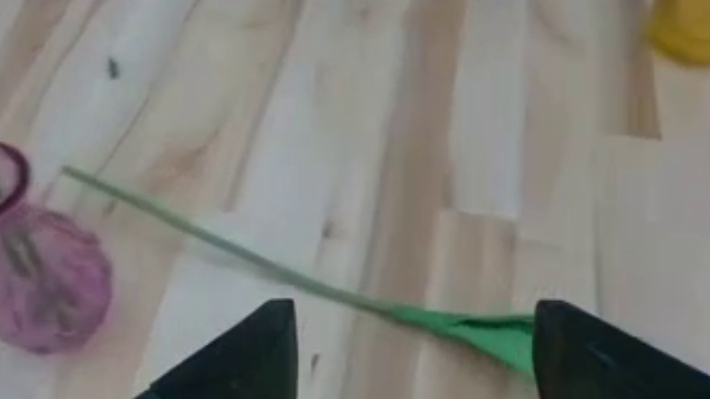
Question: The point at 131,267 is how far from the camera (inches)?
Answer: roughly 14.0 in

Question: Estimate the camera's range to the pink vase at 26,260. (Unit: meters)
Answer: roughly 0.273 m

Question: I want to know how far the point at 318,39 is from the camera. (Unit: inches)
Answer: roughly 18.2 in

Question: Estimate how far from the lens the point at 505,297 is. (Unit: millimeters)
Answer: roughly 361 mm

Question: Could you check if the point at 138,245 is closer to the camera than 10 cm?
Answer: no

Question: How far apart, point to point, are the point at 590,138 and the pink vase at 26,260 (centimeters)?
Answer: roughly 32.1 cm

